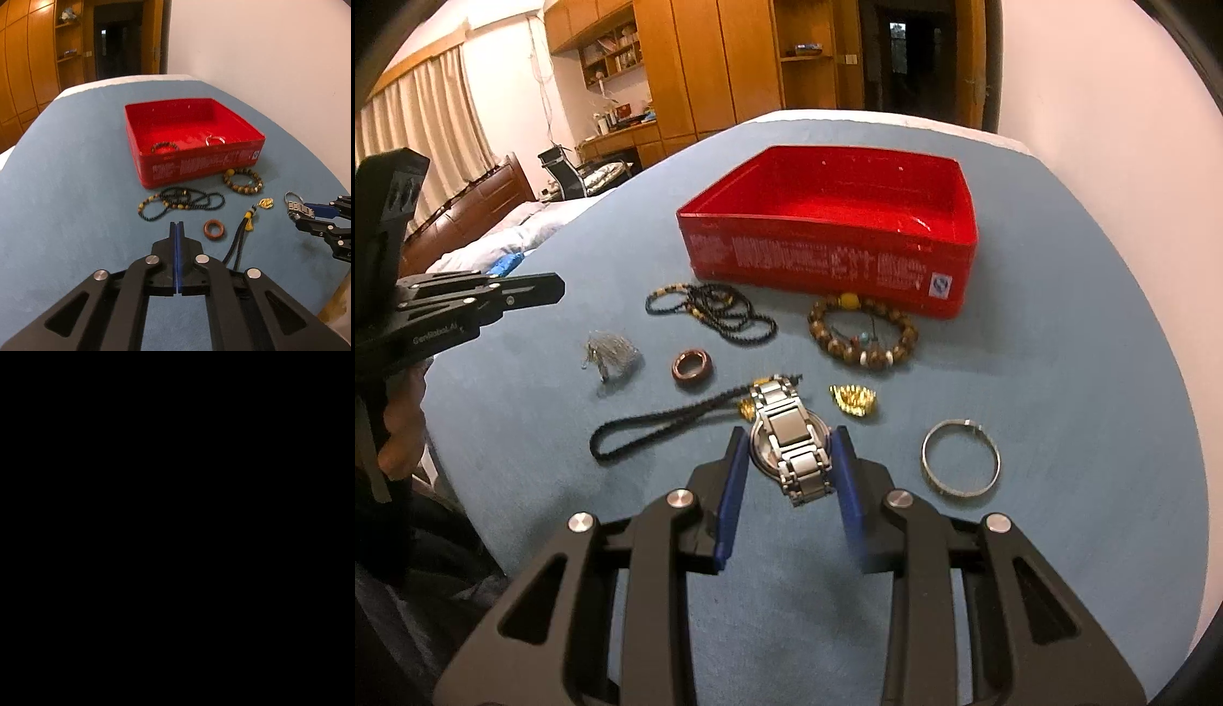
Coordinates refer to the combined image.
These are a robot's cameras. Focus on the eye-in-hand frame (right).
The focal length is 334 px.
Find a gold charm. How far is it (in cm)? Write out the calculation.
Position in the image: (853, 401)
Opposite edges: (833, 401), (877, 401)
Span in pixels = 877 - 833 = 44 px
Real span ≈ 2.6 cm
Depth = focal length · real span / span in pixels = 334 · 2.6 / 44 = 19.7 cm
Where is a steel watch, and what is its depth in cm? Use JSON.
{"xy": [789, 434], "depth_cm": 11.2}
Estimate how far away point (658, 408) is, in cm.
20.5
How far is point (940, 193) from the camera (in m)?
0.344
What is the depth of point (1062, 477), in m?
0.141
